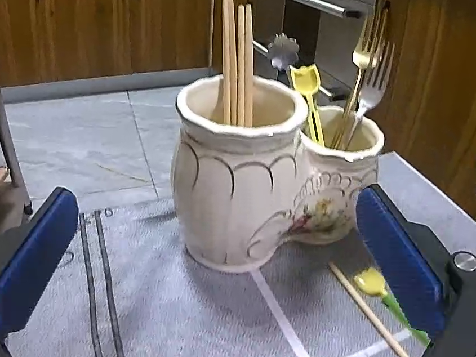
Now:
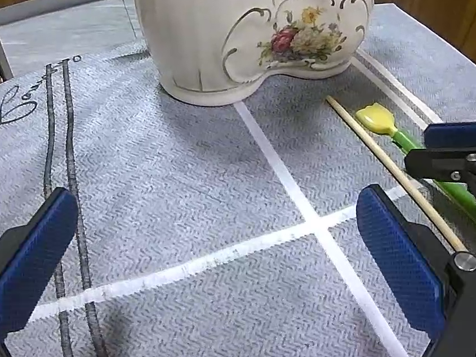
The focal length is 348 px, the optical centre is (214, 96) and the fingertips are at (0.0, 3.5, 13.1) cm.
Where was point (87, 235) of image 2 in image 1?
out of view
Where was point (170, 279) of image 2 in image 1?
out of view
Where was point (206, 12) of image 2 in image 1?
[239, 217]
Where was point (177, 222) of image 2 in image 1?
out of view
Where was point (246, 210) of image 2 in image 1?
out of view
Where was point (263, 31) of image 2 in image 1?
[284, 224]
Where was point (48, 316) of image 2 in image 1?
out of view
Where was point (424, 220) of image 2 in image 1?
out of view
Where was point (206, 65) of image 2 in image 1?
[232, 249]
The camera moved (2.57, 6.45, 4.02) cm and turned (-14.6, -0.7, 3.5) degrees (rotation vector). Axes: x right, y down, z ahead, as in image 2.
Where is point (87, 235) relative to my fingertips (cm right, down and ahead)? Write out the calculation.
In image 1: out of view, so can't triangulate
Estimated depth: about 15.8 cm
Right of the camera: about -6.4 cm
Down from the camera: about 7.1 cm
From the fingertips = (right, down, depth) - fingertips = (-6.4, 7.1, 15.8) - (0.0, 3.5, 13.1) = (-6.4, 3.6, 2.7) cm
If I closed now, would that point be between the fingertips? no
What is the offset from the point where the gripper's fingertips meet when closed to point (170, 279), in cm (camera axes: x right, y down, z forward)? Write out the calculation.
In image 1: out of view, so can't triangulate
Estimated depth: about 14.1 cm
Right of the camera: about -2.0 cm
Down from the camera: about 8.3 cm
From the fingertips = (right, down, depth) - fingertips = (-2.0, 8.3, 14.1) - (0.0, 3.5, 13.1) = (-2.0, 4.8, 1.0) cm
If I closed now, would that point be between the fingertips? no
